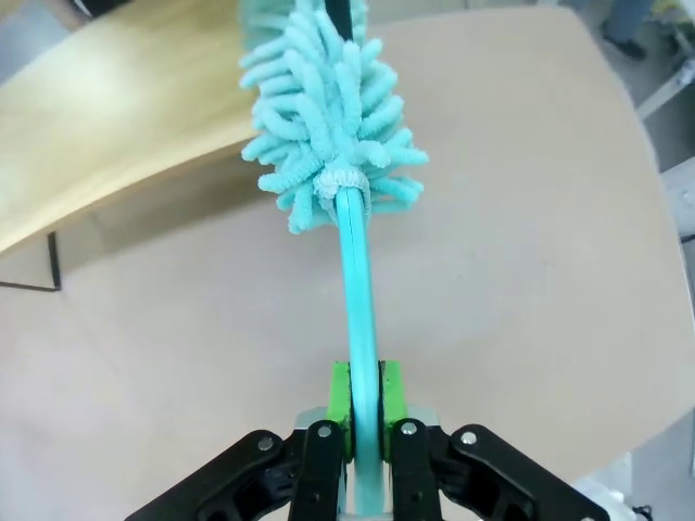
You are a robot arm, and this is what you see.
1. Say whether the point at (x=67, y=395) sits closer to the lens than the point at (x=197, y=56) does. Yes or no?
No
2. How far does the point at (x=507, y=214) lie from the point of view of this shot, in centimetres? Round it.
40 cm
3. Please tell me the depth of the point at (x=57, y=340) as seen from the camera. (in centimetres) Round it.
40 cm
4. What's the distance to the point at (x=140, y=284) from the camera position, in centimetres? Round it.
40 cm
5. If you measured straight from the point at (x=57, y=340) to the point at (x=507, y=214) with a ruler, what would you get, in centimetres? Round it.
57 cm
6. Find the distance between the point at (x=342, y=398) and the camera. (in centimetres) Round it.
12 cm
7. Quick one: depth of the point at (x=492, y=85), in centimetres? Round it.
41 cm
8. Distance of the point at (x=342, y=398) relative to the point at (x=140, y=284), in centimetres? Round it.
37 cm
